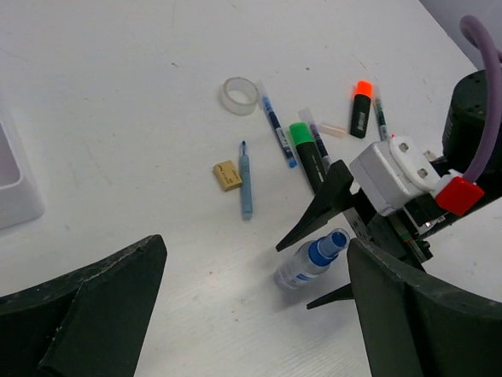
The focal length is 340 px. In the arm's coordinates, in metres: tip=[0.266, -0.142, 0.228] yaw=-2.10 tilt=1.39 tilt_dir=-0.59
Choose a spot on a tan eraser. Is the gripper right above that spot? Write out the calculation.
Tan eraser: pixel (226, 173)
Going straight down, the gripper lands at: (200, 322)
Gap right in the image: about 0.012 m
Gap up in the image: about 0.166 m
Image right, in the arm's axes = (cos(yaw), sin(yaw)) = (cos(-2.10), sin(-2.10)) = (-0.505, -0.863)
Image up, in the arm's axes = (-sin(yaw), cos(yaw)) = (0.863, -0.505)
Move = gap right * image right + gap up * image up = 0.012 * (-0.505, -0.863) + 0.166 * (0.863, -0.505) = (0.137, -0.094) m
Target = tip + move = (0.266, -0.142) + (0.137, -0.094) = (0.403, -0.236) m
Distance to move = sqrt(0.137^2 + (-0.094)^2) = 0.166 m
Lined up (within 0.02 m)? 0.166 >= 0.02, so no
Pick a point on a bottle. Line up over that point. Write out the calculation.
Bottle: pixel (312, 259)
Going straight down, the gripper lands at: (200, 322)
Gap right in the image: about 0.081 m
Gap up in the image: about 0.042 m
Image right, in the arm's axes = (cos(yaw), sin(yaw)) = (cos(-2.10), sin(-2.10)) = (-0.505, -0.863)
Image up, in the arm's axes = (-sin(yaw), cos(yaw)) = (0.863, -0.505)
Move = gap right * image right + gap up * image up = 0.081 * (-0.505, -0.863) + 0.042 * (0.863, -0.505) = (-0.005, -0.091) m
Target = tip + move = (0.266, -0.142) + (-0.005, -0.091) = (0.261, -0.233) m
Distance to move = sqrt((-0.005)^2 + (-0.091)^2) = 0.091 m
Already lined up (within 0.02 m)? 0.091 >= 0.02, so no
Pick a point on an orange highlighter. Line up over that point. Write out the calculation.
Orange highlighter: pixel (363, 91)
Going straight down, the gripper lands at: (200, 322)
Gap right in the image: about 0.213 m
Gap up in the image: about 0.351 m
Image right, in the arm's axes = (cos(yaw), sin(yaw)) = (cos(-2.10), sin(-2.10)) = (-0.505, -0.863)
Image up, in the arm's axes = (-sin(yaw), cos(yaw)) = (0.863, -0.505)
Move = gap right * image right + gap up * image up = 0.213 * (-0.505, -0.863) + 0.351 * (0.863, -0.505) = (0.195, -0.361) m
Target = tip + move = (0.266, -0.142) + (0.195, -0.361) = (0.461, -0.503) m
Distance to move = sqrt(0.195^2 + (-0.361)^2) = 0.410 m
Already lined up (within 0.02 m)? 0.410 >= 0.02, so no
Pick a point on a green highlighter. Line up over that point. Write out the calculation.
Green highlighter: pixel (302, 138)
Going straight down, the gripper lands at: (200, 322)
Gap right in the image: about 0.108 m
Gap up in the image: about 0.235 m
Image right, in the arm's axes = (cos(yaw), sin(yaw)) = (cos(-2.10), sin(-2.10)) = (-0.505, -0.863)
Image up, in the arm's axes = (-sin(yaw), cos(yaw)) = (0.863, -0.505)
Move = gap right * image right + gap up * image up = 0.108 * (-0.505, -0.863) + 0.235 * (0.863, -0.505) = (0.148, -0.212) m
Target = tip + move = (0.266, -0.142) + (0.148, -0.212) = (0.414, -0.354) m
Distance to move = sqrt(0.148^2 + (-0.212)^2) = 0.259 m
Already lined up (within 0.02 m)? 0.259 >= 0.02, so no
